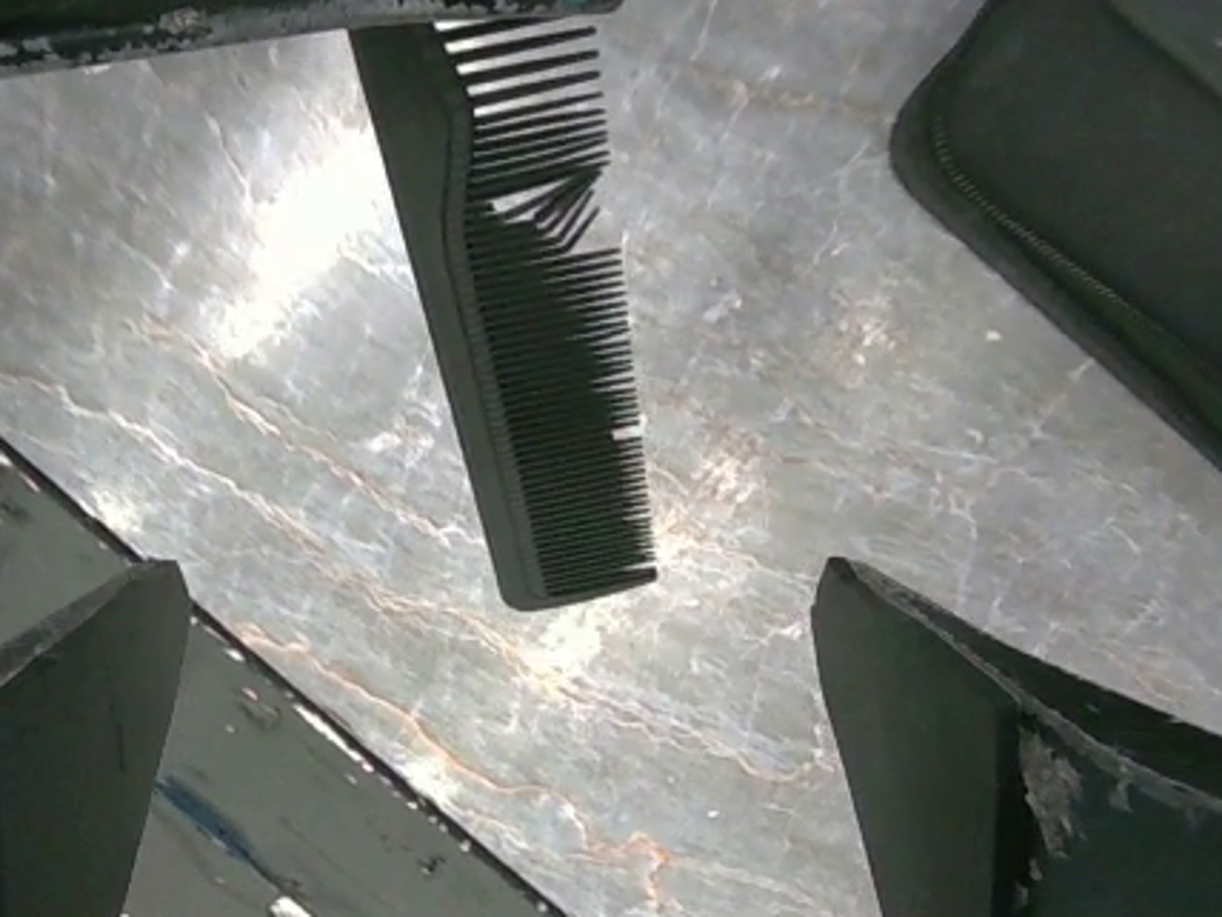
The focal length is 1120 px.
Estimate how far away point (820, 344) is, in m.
0.29
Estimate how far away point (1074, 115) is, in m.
0.25
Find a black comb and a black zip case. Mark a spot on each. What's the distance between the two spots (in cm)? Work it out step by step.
Black comb: at (492, 124), depth ≈ 13.2 cm
Black zip case: at (1177, 127), depth ≈ 24.7 cm
Offset across the image ≈ 15.4 cm
Depth offset = 24.7 − 13.2 = 11.5 cm
Distance = √(offset across the image² + depth offset²) = √(15.4² + 11.5²) = 19.2 cm
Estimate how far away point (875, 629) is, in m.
0.13
